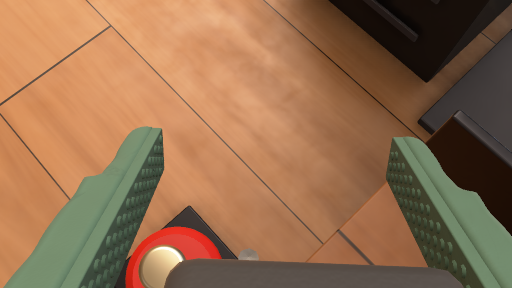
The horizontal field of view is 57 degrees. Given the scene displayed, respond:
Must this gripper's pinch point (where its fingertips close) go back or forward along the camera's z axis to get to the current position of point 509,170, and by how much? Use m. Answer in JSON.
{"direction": "forward", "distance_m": 0.072}

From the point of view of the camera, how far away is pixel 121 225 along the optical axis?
117 millimetres

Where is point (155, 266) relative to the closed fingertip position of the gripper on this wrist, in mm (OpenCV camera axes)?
(-72, 76, 133)

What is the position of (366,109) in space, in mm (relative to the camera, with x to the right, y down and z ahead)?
(109, -34, 459)

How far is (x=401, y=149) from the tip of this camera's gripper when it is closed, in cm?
4.3

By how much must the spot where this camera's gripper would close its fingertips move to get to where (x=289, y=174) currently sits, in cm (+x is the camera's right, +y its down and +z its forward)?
(2.4, 2.5, 26.7)

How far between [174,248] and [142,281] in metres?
0.028

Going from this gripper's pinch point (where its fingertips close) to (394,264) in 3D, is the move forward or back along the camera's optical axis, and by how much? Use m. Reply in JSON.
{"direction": "forward", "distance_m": 0.130}

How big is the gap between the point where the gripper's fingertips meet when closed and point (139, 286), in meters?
0.221

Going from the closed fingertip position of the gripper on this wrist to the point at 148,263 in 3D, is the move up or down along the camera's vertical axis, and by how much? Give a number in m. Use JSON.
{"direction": "down", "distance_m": 0.074}

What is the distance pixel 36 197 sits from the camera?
1.396 ft

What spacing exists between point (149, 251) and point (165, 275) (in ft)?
0.063

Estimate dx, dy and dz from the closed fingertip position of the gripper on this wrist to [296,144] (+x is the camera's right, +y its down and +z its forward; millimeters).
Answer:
(31, -3, 277)

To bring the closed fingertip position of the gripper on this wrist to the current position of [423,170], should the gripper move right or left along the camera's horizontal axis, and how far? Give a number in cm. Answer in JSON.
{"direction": "right", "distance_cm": 4.3}

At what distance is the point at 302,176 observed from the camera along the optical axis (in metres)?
0.435

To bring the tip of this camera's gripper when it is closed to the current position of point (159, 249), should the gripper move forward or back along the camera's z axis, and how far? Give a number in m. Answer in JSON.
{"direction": "forward", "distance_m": 0.137}

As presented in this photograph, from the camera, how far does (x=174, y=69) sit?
47.3 centimetres

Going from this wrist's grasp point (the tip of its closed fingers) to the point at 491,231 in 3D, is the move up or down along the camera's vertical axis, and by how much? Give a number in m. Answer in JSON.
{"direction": "down", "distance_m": 0.018}

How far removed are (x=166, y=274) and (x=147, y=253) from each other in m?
0.019

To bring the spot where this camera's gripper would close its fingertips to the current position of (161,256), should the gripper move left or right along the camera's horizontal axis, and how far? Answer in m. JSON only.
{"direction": "left", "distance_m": 0.069}
